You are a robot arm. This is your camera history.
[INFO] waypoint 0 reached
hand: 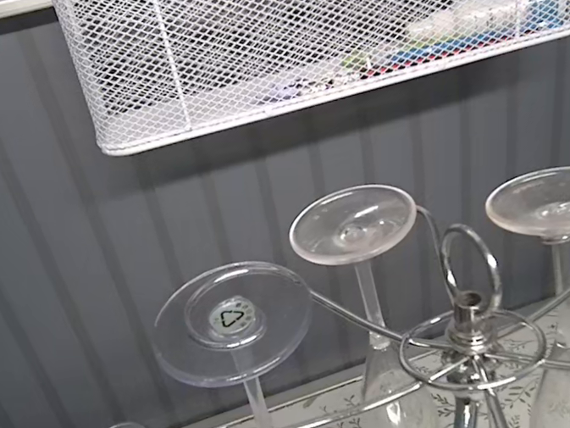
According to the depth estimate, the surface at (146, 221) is 58 centimeters from the camera.
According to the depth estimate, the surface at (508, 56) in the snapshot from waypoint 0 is 61 centimeters from the camera.
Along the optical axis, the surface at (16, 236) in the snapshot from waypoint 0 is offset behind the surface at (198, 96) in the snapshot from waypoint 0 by 14 centimeters.
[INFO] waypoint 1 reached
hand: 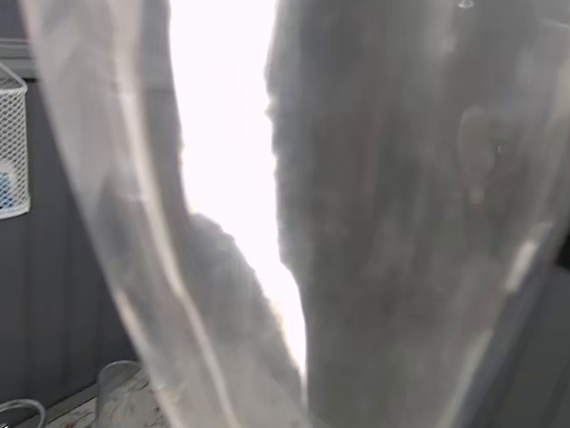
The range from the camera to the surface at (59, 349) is 80 centimeters.
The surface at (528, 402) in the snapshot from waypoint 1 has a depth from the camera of 70 centimeters.
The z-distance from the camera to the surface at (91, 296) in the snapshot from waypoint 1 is 82 centimeters.
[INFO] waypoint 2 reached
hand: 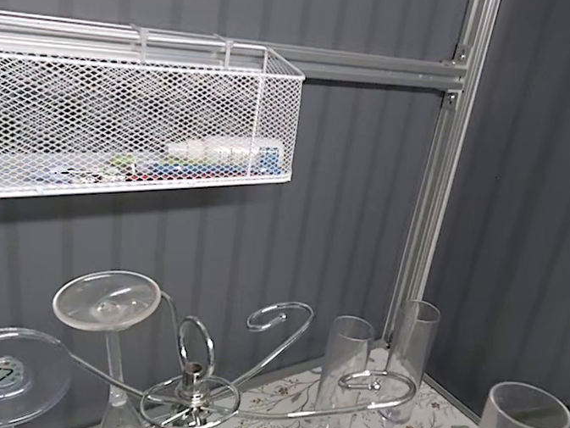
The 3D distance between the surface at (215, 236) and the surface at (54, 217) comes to 21 centimeters.
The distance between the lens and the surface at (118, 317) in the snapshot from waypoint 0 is 61 centimeters.
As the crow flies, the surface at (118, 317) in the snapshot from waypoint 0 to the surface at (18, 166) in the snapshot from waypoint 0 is 18 centimeters.
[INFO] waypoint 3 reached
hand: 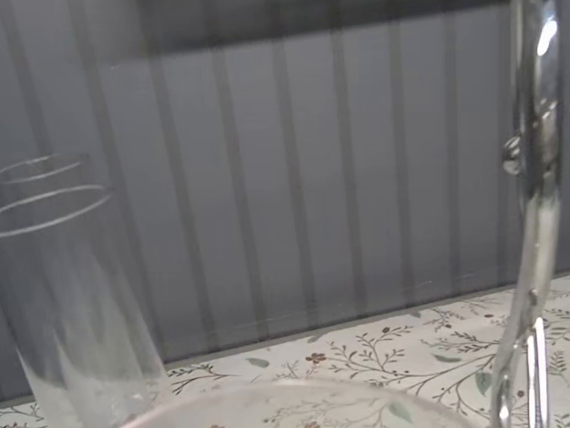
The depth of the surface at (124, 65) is 53 centimeters.
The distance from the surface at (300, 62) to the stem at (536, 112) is 42 centimeters.
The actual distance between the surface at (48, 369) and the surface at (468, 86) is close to 51 centimeters.
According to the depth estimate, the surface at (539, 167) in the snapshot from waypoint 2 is 83 centimeters from the camera.
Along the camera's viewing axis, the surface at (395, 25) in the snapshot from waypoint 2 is 82 centimeters out.
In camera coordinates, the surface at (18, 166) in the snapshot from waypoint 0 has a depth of 53 centimeters.
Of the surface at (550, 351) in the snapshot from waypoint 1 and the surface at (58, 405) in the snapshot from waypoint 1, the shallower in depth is the surface at (550, 351) in the snapshot from waypoint 1.
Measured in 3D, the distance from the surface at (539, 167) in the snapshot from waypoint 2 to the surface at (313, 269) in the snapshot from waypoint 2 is 36 centimeters.
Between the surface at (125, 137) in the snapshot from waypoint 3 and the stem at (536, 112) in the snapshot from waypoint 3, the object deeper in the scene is the surface at (125, 137) in the snapshot from waypoint 3.
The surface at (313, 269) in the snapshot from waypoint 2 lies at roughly 90 centimeters from the camera.
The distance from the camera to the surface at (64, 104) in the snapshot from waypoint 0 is 52 centimeters.
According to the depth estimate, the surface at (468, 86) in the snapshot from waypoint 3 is 59 centimeters from the camera.
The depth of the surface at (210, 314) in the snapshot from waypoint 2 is 81 centimeters.
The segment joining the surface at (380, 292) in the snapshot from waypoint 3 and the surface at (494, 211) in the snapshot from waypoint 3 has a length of 15 centimeters.
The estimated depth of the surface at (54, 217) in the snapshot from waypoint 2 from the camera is 64 centimeters.
